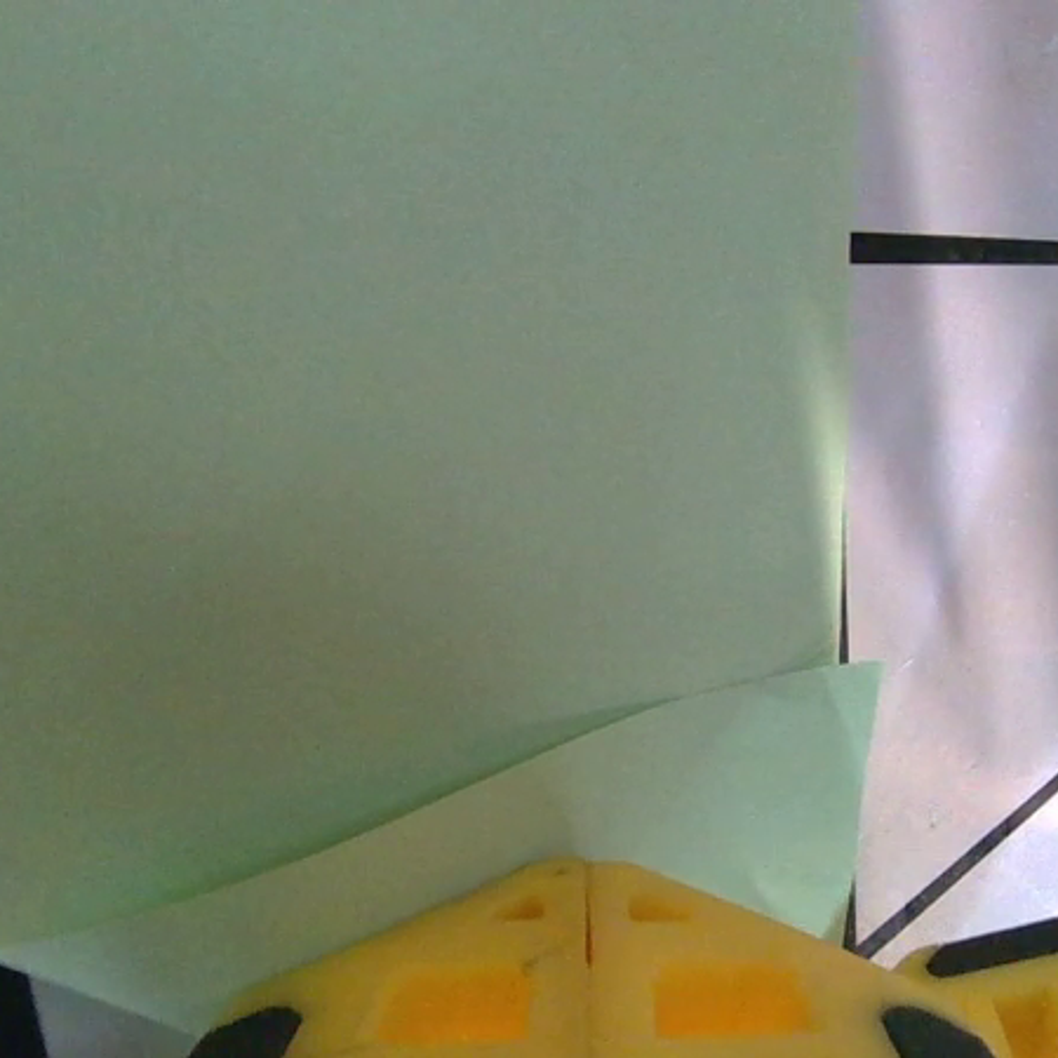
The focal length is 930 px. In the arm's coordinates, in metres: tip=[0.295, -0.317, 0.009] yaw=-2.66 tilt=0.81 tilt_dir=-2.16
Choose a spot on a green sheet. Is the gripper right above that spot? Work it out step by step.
Green sheet: pixel (344, 377)
Where the gripper would land: (564, 902)
Error right in the picture ≈ -0.024 m
Error up in the picture ≈ 0.051 m
Picture right, in the arm's axes = (cos(yaw), sin(yaw)) = (cos(-2.66), sin(-2.66)) = (-0.886, -0.463)
Picture up, in the arm's axes = (-sin(yaw), cos(yaw)) = (0.463, -0.886)
Move = error right × picture right + error up × picture up = -0.024 × (-0.886, -0.463) + 0.051 × (0.463, -0.886) = (0.045, -0.034) m
Target = tip + move = (0.295, -0.317) + (0.045, -0.034) = (0.340, -0.351) m
Length of the move = √(0.045² + (-0.034)²) = 0.056 m
Lined up (within 0.02 m)? 0.056 ≥ 0.02, so no
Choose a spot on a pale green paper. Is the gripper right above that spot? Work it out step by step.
Pale green paper: pixel (725, 788)
Where the gripper would land: (564, 902)
Error right in the picture ≈ 0.024 m
Error up in the picture ≈ 0.007 m
Picture right, in the arm's axes = (cos(yaw), sin(yaw)) = (cos(-2.66), sin(-2.66)) = (-0.886, -0.463)
Picture up, in the arm's axes = (-sin(yaw), cos(yaw)) = (0.463, -0.886)
Move = error right × picture right + error up × picture up = 0.024 × (-0.886, -0.463) + 0.007 × (0.463, -0.886) = (-0.018, -0.017) m
Target = tip + move = (0.295, -0.317) + (-0.018, -0.017) = (0.277, -0.334) m
Length of the move = √((-0.018)² + (-0.017)²) = 0.025 m
Lined up (within 0.02 m)? 0.025 ≥ 0.02, so no
